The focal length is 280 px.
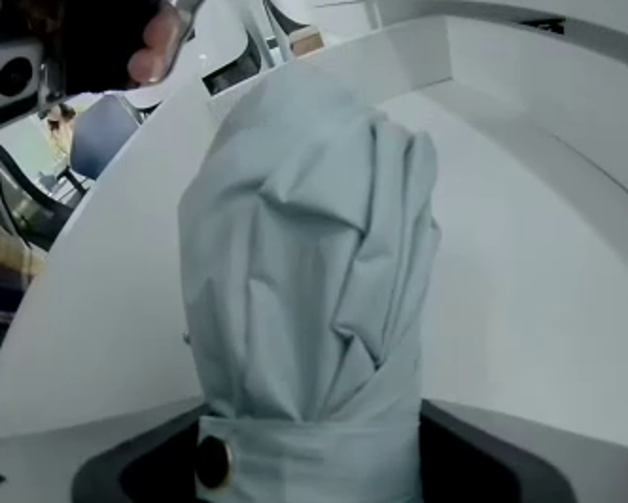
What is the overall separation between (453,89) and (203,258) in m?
0.330

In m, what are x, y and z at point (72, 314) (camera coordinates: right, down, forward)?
(-0.084, 0.022, 0.081)

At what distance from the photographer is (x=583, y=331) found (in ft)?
0.327

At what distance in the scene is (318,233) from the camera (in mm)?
78

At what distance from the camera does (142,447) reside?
62 millimetres

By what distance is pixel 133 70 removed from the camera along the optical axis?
9.1cm

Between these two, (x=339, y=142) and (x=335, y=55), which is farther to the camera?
(x=335, y=55)

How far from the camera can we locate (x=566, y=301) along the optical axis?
11.1cm

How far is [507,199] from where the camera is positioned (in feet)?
0.533

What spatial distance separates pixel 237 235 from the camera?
0.267ft

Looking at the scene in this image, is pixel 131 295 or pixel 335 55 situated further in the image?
pixel 335 55

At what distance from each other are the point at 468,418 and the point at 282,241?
0.079 m

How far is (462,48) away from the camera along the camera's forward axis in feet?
0.813

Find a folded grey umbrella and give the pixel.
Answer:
[314,311]

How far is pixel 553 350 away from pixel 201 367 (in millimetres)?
145

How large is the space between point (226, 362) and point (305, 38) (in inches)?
31.12

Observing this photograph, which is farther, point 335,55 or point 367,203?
point 335,55

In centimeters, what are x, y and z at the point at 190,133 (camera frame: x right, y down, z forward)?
(-10.5, -9.9, 22.0)
